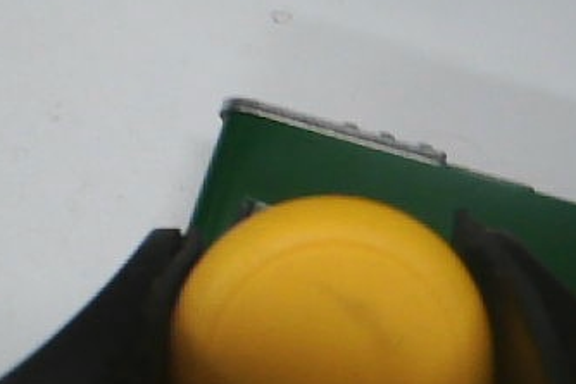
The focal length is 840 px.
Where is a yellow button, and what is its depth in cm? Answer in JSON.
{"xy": [333, 352], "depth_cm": 9.6}
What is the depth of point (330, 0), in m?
0.392
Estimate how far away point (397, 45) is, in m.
0.387
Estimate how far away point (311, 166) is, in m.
0.289
